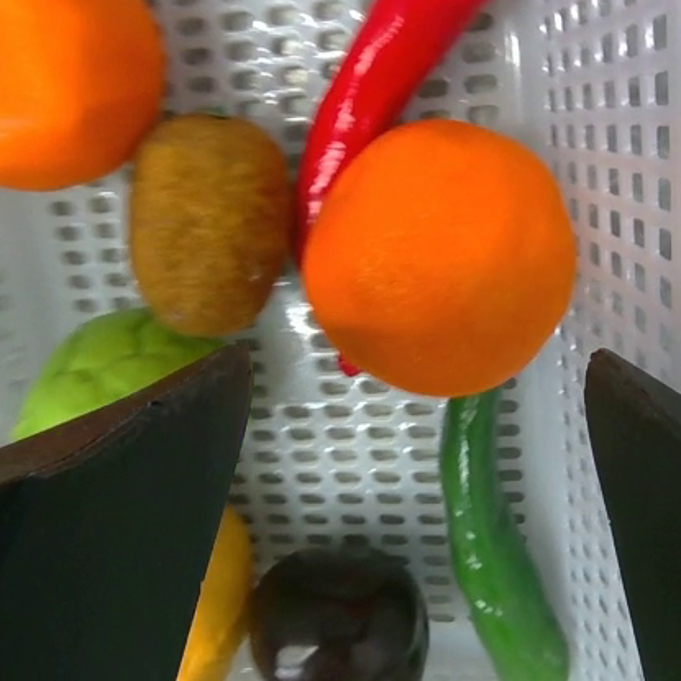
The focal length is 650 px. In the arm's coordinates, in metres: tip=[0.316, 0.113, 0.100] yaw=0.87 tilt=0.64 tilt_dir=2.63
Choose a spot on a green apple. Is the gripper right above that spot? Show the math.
Green apple: pixel (122, 351)
Where the gripper would land: (421, 347)
Offset right in the picture ≈ -0.096 m
Offset up in the picture ≈ -0.013 m
Picture right, in the arm's axes = (cos(yaw), sin(yaw)) = (cos(0.87), sin(0.87)) = (0.645, 0.764)
Picture up, in the arm's axes = (-sin(yaw), cos(yaw)) = (-0.764, 0.645)
Move = offset right × picture right + offset up × picture up = -0.096 × (0.645, 0.764) + (-0.013) × (-0.764, 0.645) = (-0.052, -0.082) m
New position = tip + move = (0.316, 0.113) + (-0.052, -0.082) = (0.264, 0.031) m
Distance to move = √((-0.052)² + (-0.082)²) = 0.097 m
Lined up (within 0.02 m)? 0.097 ≥ 0.02, so no
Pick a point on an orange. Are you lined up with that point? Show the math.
Orange: pixel (440, 266)
Where the gripper would land: (421, 347)
Offset right in the picture ≈ 0.006 m
Offset up in the picture ≈ 0.021 m
Picture right, in the arm's axes = (cos(yaw), sin(yaw)) = (cos(0.87), sin(0.87)) = (0.645, 0.764)
Picture up, in the arm's axes = (-sin(yaw), cos(yaw)) = (-0.764, 0.645)
Move = offset right × picture right + offset up × picture up = 0.006 × (0.645, 0.764) + 0.021 × (-0.764, 0.645) = (-0.012, 0.018) m
New position = tip + move = (0.316, 0.113) + (-0.012, 0.018) = (0.304, 0.131) m
Distance to move = √((-0.012)² + 0.018²) = 0.022 m
Lined up (within 0.02 m)? 0.022 ≥ 0.02, so no
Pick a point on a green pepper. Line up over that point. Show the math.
Green pepper: pixel (516, 624)
Where the gripper would land: (421, 347)
Offset right in the picture ≈ 0.025 m
Offset up in the picture ≈ -0.114 m
Picture right, in the arm's axes = (cos(yaw), sin(yaw)) = (cos(0.87), sin(0.87)) = (0.645, 0.764)
Picture up, in the arm's axes = (-sin(yaw), cos(yaw)) = (-0.764, 0.645)
Move = offset right × picture right + offset up × picture up = 0.025 × (0.645, 0.764) + (-0.114) × (-0.764, 0.645) = (0.103, -0.054) m
New position = tip + move = (0.316, 0.113) + (0.103, -0.054) = (0.419, 0.059) m
Distance to move = √(0.103² + (-0.054)²) = 0.116 m
Lined up already (within 0.02 m)? 0.116 ≥ 0.02, so no
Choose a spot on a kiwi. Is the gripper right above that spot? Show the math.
Kiwi: pixel (210, 204)
Where the gripper would land: (421, 347)
Offset right in the picture ≈ -0.064 m
Offset up in the picture ≈ 0.032 m
Picture right, in the arm's axes = (cos(yaw), sin(yaw)) = (cos(0.87), sin(0.87)) = (0.645, 0.764)
Picture up, in the arm's axes = (-sin(yaw), cos(yaw)) = (-0.764, 0.645)
Move = offset right × picture right + offset up × picture up = -0.064 × (0.645, 0.764) + 0.032 × (-0.764, 0.645) = (-0.066, -0.028) m
New position = tip + move = (0.316, 0.113) + (-0.066, -0.028) = (0.250, 0.085) m
Distance to move = √((-0.066)² + (-0.028)²) = 0.072 m
Lined up (within 0.02 m)? 0.072 ≥ 0.02, so no
